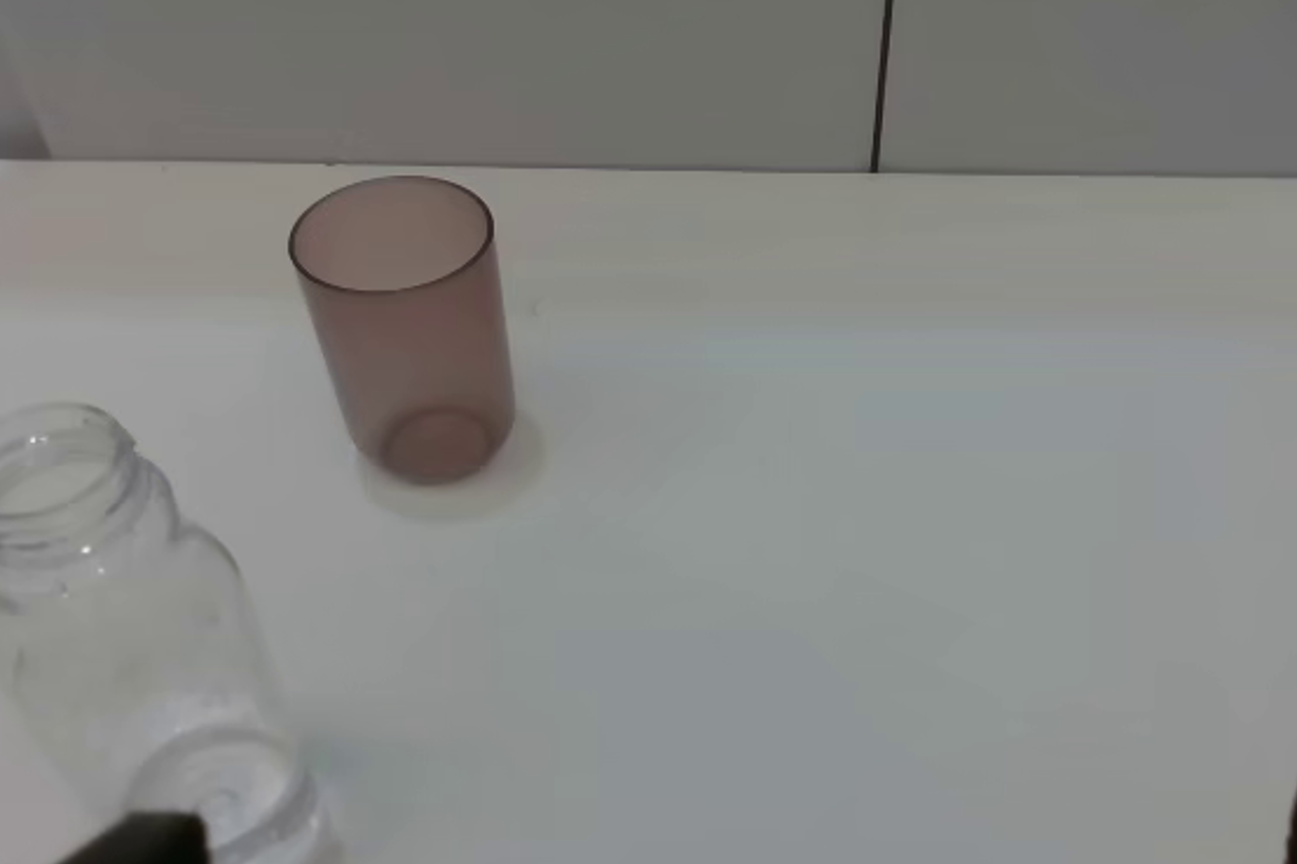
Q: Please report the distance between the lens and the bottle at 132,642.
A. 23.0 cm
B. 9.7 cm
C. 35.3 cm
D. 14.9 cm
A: C.
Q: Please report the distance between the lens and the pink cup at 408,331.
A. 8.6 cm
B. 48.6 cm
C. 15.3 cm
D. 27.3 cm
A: B.
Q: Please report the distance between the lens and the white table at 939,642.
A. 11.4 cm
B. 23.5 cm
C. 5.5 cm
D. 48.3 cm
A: D.
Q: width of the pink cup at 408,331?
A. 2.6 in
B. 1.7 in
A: A.
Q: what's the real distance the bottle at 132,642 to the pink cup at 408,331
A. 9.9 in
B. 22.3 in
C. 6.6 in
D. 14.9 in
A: C.
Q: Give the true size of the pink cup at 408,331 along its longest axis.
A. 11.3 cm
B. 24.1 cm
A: A.
